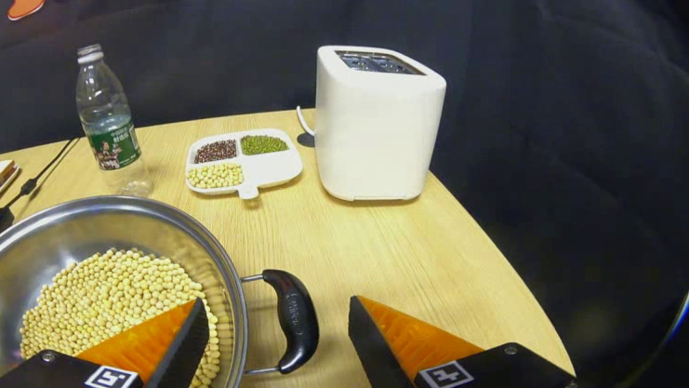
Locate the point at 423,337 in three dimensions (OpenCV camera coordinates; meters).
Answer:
(0.037, 0.068, 0.110)

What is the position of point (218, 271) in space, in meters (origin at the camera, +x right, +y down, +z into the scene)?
(-0.076, 0.057, 0.170)

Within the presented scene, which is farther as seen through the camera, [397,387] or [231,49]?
[231,49]

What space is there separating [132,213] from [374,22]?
25.40 inches

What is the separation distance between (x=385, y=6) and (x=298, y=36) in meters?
0.225

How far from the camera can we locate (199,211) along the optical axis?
31.2 centimetres

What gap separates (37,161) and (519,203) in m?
1.079

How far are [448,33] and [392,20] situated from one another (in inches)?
5.98

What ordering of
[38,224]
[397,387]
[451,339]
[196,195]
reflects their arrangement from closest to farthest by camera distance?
[397,387], [451,339], [38,224], [196,195]

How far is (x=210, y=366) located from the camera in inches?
6.04

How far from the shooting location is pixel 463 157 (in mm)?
751

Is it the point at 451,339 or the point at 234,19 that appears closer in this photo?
the point at 451,339

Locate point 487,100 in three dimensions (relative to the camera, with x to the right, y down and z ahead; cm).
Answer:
(36.2, -24.4, 63.3)

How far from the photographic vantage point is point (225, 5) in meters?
0.456

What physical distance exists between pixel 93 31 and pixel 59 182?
1.261ft

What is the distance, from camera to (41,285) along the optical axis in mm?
158

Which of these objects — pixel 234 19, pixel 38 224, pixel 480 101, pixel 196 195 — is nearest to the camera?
pixel 38 224

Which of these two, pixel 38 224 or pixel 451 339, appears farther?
pixel 38 224

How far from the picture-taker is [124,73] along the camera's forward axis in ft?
1.502

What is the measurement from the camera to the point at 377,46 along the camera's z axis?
24.23 inches

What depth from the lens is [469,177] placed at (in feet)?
2.465

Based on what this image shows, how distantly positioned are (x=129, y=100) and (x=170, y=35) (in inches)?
7.67

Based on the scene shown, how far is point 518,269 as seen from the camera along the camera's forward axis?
2.166 ft
